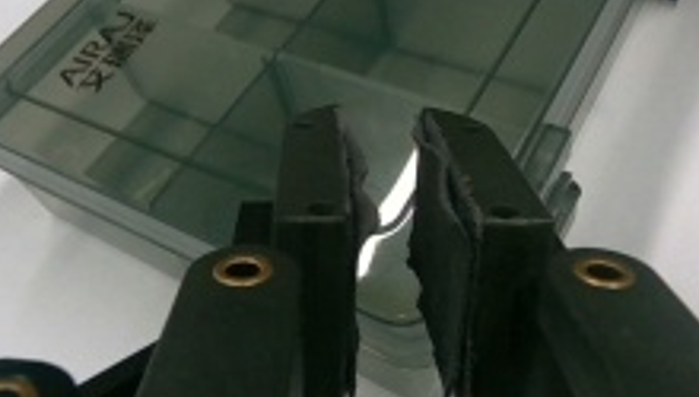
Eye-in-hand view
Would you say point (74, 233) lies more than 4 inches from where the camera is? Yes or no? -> yes
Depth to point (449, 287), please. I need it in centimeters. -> About 9 centimeters.
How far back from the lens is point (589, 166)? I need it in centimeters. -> Depth: 18 centimeters.
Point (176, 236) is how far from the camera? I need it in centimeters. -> Around 14 centimeters.
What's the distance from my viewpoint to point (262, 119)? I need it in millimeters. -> Somewhere near 168 millimeters.
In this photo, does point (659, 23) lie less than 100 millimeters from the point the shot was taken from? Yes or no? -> no
